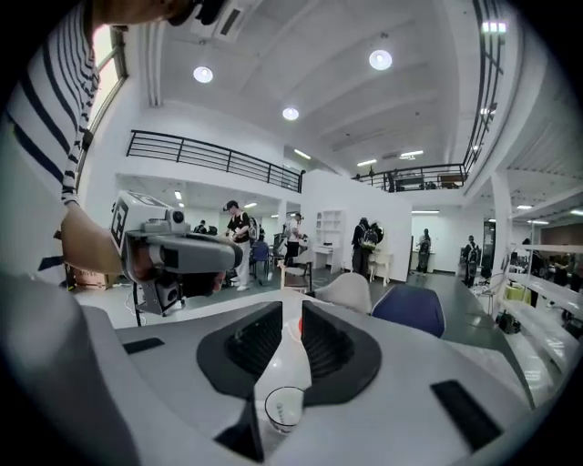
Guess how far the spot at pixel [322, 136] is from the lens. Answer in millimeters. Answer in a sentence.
The spot at pixel [322, 136] has a depth from the camera of 5804 mm.
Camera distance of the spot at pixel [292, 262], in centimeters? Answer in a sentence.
The distance from the camera to the spot at pixel [292, 262] is 269.2 cm.
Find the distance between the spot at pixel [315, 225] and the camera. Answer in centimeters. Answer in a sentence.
In this image, the depth of the spot at pixel [315, 225] is roughly 483.7 cm.
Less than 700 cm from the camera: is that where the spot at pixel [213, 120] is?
Yep
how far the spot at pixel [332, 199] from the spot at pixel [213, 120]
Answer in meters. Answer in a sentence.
The segment joining the spot at pixel [332, 199] and the spot at pixel [213, 120] has a length of 4.686 m.
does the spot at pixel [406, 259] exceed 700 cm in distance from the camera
Nope
